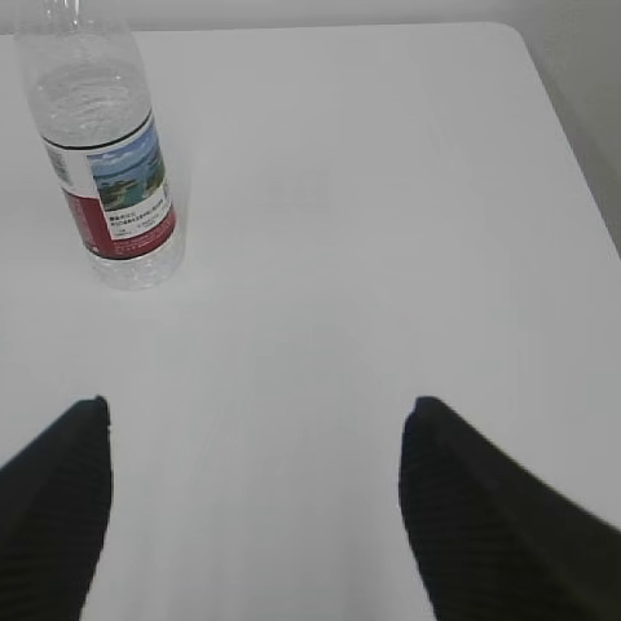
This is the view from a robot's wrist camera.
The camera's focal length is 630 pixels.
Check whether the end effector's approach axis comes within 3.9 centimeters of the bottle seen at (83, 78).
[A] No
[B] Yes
A
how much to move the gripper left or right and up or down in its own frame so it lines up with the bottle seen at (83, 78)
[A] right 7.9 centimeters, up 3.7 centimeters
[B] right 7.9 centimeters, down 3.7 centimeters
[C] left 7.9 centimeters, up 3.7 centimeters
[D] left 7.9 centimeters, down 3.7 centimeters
C
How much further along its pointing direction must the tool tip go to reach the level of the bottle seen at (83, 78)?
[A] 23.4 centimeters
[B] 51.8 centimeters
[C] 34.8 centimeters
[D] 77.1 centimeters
A
